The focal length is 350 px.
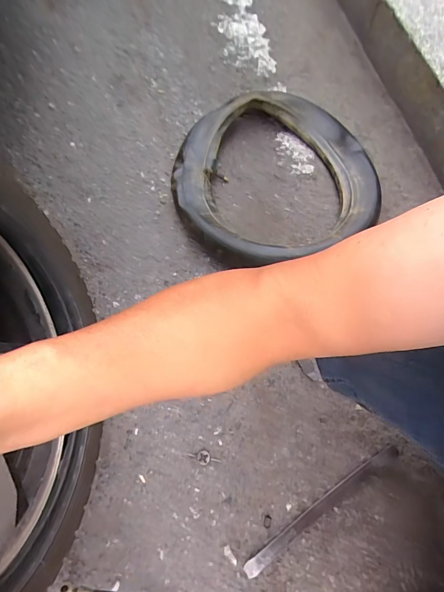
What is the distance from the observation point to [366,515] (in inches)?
20.49

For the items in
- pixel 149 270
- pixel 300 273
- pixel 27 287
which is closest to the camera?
pixel 300 273

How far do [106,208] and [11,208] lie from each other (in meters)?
0.36

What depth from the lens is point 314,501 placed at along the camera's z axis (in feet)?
1.72

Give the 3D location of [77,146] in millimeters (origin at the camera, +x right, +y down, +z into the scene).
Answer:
(-315, -325, 752)

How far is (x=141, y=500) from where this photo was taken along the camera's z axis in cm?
51.8

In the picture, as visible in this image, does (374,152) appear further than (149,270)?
Yes

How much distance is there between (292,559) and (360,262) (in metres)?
0.49

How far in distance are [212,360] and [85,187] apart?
623 millimetres

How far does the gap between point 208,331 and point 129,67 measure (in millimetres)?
872

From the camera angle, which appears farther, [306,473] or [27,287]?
[306,473]

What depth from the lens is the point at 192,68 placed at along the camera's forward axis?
826mm

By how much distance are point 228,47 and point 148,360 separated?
92.0 cm

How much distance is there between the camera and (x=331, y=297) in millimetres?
234

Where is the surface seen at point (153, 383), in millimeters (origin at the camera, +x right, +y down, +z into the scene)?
(-43, 55, 217)

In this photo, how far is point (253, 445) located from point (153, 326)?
40.9 centimetres

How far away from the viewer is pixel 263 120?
29.65 inches

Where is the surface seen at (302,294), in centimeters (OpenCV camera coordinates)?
(5.6, -0.1, 24.4)

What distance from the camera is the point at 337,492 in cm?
52.5

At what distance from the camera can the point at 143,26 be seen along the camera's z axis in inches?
35.56

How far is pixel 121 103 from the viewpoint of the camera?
2.657ft

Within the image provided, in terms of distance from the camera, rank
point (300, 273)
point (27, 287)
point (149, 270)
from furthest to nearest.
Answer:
point (149, 270)
point (27, 287)
point (300, 273)

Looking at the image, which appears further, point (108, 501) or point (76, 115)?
point (76, 115)
